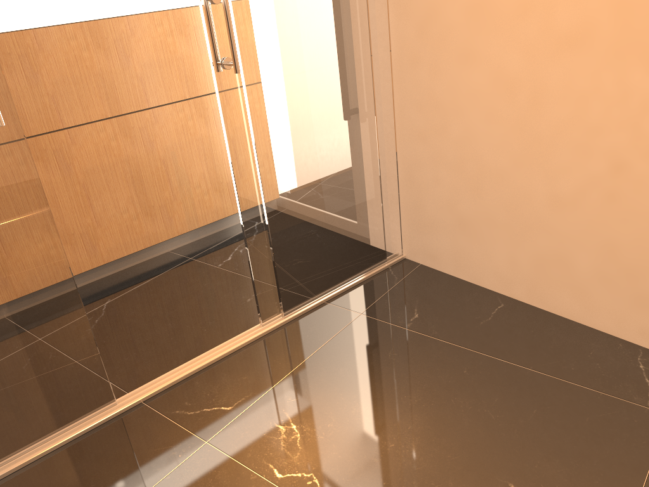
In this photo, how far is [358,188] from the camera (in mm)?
2881

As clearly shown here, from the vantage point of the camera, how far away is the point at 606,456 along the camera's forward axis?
6.06ft

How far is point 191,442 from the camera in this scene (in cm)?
212

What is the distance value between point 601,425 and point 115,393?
6.34 ft

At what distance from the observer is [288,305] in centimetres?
278

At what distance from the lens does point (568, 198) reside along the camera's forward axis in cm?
234

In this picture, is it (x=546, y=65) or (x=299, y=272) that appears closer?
(x=546, y=65)

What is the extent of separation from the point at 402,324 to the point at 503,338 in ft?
1.51

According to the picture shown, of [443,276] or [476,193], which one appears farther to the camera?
[443,276]

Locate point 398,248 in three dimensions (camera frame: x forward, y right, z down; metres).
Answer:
(3.22, 0.42, 0.03)

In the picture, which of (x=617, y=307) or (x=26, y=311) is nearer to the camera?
(x=26, y=311)

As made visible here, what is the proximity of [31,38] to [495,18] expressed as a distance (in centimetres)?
226

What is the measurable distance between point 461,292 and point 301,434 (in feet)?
3.90

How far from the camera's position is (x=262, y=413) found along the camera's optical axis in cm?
222

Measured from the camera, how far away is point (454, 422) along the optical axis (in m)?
2.06

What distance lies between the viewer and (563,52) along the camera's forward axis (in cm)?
214

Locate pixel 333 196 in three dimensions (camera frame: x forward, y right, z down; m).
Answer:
(2.78, 0.04, -0.23)

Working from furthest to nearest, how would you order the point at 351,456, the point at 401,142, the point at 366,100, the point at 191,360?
1. the point at 401,142
2. the point at 366,100
3. the point at 191,360
4. the point at 351,456

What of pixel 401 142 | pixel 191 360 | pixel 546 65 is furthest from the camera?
pixel 401 142

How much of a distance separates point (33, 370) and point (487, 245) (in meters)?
2.05

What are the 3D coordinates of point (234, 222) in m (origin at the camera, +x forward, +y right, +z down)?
(4.00, -0.64, -0.15)

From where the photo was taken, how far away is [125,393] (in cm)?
243

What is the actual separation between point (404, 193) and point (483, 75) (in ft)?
2.72
